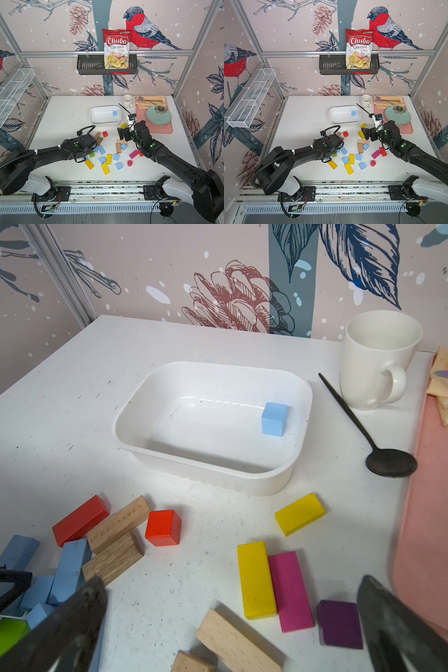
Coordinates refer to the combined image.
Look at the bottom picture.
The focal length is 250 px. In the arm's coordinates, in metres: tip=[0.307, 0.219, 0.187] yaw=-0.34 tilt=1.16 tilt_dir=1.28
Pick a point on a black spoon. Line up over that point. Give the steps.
Black spoon: at (389, 462)
Where the gripper would land: (258, 637)
Error right in the picture: about 0.161 m
Error up in the picture: about 0.149 m
Picture right, in the arm's axes = (cos(yaw), sin(yaw)) = (cos(-0.34), sin(-0.34)) = (0.943, -0.333)
Picture up, in the arm's axes = (-sin(yaw), cos(yaw)) = (0.333, 0.943)
Move = error right * picture right + error up * picture up = 0.161 * (0.943, -0.333) + 0.149 * (0.333, 0.943) = (0.201, 0.087) m
Goal = tip + move = (0.307, 0.219) + (0.201, 0.087) = (0.508, 0.306) m
Length of the move = sqrt(0.201^2 + 0.087^2) = 0.219 m
Lined up to begin with (within 0.02 m)? 0.219 >= 0.02, so no
